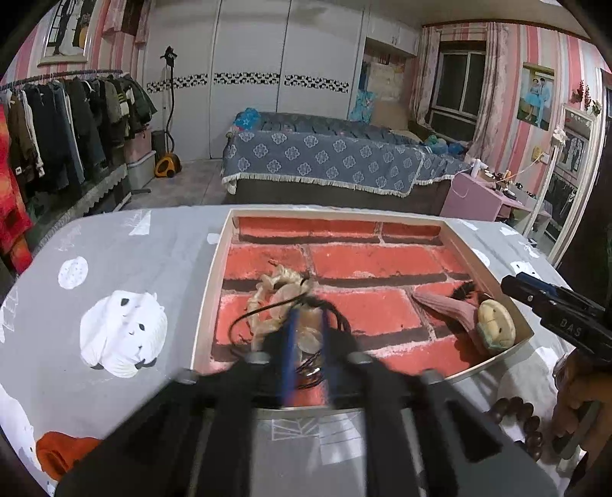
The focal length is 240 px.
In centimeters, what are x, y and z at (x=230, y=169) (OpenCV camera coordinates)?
(-42.6, -45.4, 121.2)

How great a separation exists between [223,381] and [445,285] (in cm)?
28.4

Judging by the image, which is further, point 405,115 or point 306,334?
point 405,115

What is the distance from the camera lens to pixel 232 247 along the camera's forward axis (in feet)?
0.914

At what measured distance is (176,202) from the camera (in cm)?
192.7

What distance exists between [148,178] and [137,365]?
2876 millimetres

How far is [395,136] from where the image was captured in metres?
2.599

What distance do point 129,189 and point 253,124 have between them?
57.24 inches

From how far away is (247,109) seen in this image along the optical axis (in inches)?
96.34

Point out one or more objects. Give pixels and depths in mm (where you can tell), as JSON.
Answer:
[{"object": "box", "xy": [209, 283], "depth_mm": 185}, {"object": "cloth", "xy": [134, 268], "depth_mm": 221}, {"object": "brown bead bracelet", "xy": [520, 414]}]

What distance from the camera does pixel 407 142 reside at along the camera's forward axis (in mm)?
2243

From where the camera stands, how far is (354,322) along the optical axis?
0.686ft

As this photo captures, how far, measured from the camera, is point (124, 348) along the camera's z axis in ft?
0.477

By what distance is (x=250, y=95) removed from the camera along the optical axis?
256.3 cm

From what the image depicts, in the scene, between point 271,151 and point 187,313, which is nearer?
point 187,313

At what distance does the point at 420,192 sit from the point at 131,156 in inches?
109.08

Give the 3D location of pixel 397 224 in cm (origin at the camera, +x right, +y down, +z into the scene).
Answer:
(13.9, -3.9, 33.7)

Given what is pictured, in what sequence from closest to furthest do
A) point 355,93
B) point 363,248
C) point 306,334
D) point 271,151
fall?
point 306,334 → point 363,248 → point 271,151 → point 355,93
